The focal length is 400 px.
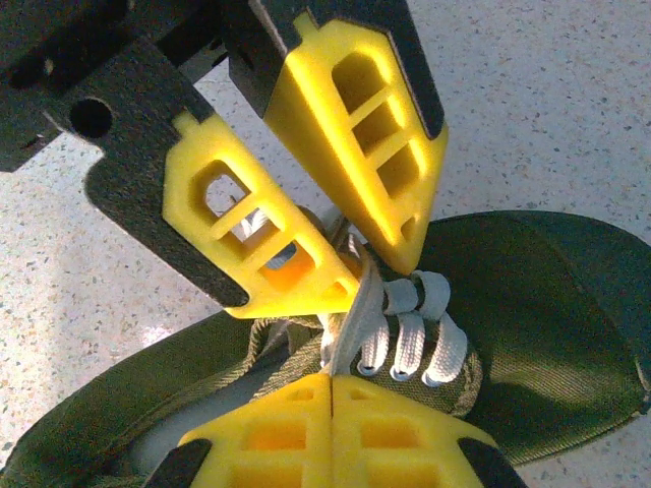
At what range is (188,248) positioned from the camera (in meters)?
0.076

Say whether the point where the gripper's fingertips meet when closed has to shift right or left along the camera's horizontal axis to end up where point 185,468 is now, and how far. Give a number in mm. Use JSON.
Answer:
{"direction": "left", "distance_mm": 22}

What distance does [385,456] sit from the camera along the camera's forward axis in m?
0.059

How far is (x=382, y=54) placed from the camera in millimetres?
79

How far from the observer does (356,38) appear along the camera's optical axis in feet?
0.248

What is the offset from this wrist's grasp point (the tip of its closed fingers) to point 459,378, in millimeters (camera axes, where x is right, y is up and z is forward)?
(43, -9, 40)

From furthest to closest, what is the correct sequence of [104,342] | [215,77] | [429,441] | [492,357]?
1. [215,77]
2. [104,342]
3. [492,357]
4. [429,441]

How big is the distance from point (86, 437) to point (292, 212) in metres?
0.134

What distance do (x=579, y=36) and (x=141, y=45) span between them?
11.08 inches

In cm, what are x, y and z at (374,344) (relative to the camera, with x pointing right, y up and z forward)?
(1.4, -2.9, 12.1)

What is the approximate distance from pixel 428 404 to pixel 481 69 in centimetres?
21.0

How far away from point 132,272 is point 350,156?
0.186m

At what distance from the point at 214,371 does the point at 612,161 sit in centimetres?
22.6

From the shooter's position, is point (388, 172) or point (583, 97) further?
point (583, 97)

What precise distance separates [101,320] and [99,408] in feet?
0.250

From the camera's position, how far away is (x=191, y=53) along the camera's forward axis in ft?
0.307

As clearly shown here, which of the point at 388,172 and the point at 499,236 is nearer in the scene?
the point at 388,172

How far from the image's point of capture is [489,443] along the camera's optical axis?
62 mm

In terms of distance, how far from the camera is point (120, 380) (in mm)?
157

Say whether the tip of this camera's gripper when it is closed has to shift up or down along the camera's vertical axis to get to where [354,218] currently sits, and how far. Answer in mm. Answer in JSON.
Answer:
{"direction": "up", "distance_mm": 43}

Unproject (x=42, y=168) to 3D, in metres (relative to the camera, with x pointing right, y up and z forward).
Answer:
(-0.194, 0.055, 0.269)

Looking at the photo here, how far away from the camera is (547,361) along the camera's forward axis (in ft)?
0.449

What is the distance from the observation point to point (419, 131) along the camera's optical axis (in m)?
0.089

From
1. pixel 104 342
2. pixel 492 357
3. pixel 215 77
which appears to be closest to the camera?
pixel 492 357

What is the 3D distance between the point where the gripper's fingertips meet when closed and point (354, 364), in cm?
3.5

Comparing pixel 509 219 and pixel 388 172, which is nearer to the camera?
pixel 388 172

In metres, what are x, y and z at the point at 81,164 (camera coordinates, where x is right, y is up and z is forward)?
(-0.164, 0.056, 0.265)
